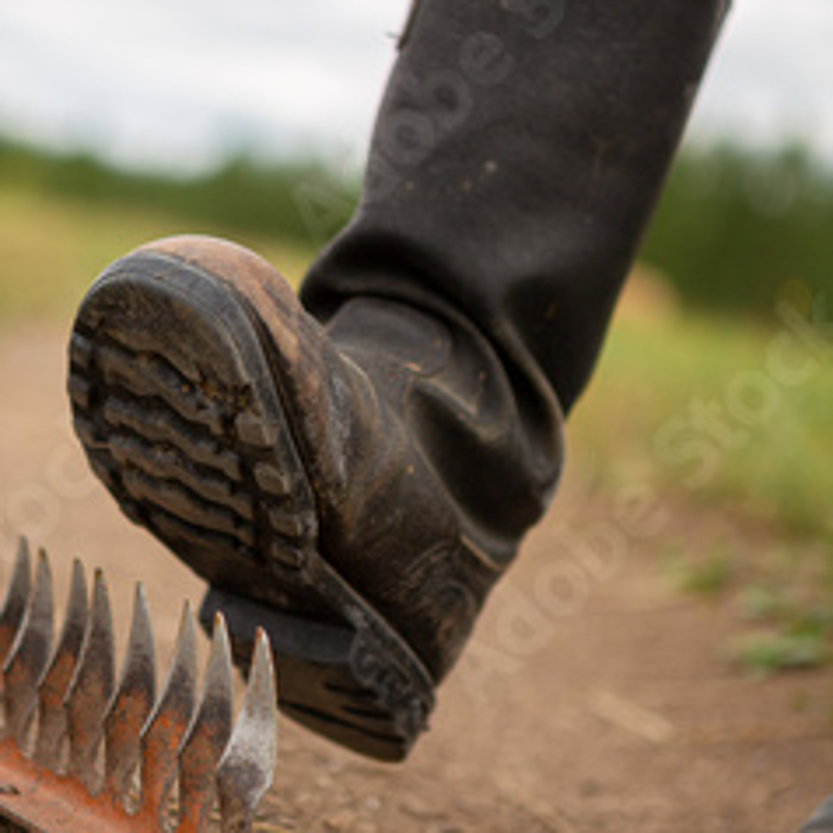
Please estimate how far the black leather boot at (414,309) lies from the boot sole at (232,495). [mm] Roughly is fine. Just the number.
148
